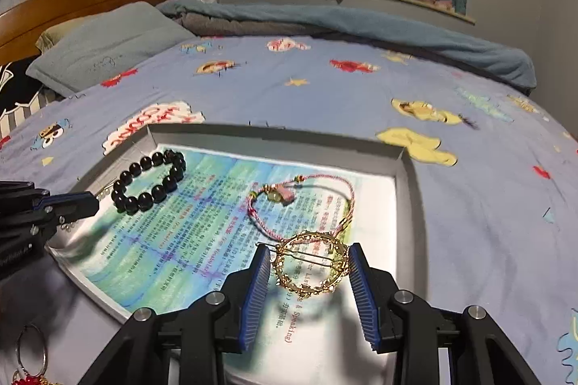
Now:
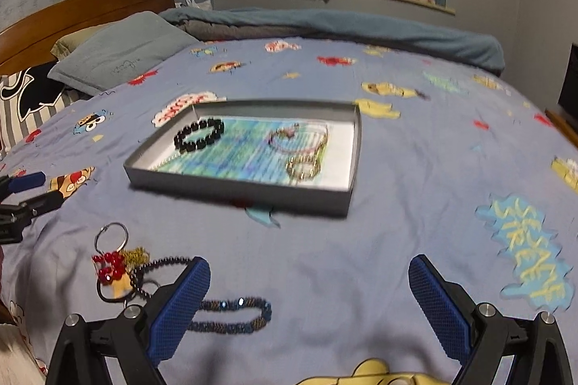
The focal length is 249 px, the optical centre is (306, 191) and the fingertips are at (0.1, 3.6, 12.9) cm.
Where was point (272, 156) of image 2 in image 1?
[251, 246]
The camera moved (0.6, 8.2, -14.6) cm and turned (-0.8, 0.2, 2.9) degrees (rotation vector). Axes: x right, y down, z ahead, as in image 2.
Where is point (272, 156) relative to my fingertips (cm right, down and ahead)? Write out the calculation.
Match in image 1: (251, 246)
Lens distortion: small
Without the rotation = (251, 246) rotated by (0.8, -0.2, -2.9) degrees = (253, 245)
Parallax in y = 245 - 156 = 89 px
Pixels from centre = 245 - 191 = 54 px
Depth = (focal length * move down - pixels from centre * move ahead) / parallax = (249 * 8.2 - 54 * (-14.6)) / 89 = (2041.8 - (-788.4)) / 89 = 2830.2 / 89 = 31.8 cm
Right of the camera = (x - centre x) * depth / focal length = (272 - 306) * 31.8 / 249 = -4.3 cm
Down from the camera = (y - centre y) * depth / focal length = (156 - 191) * 31.8 / 249 = -4.5 cm
Offset = (right, down, depth) - fingertips = (-4.3, -4.5, 31.8) - (0.1, 3.6, 12.9) = (-4.4, -8.1, 18.9) cm
Between the fingers? no
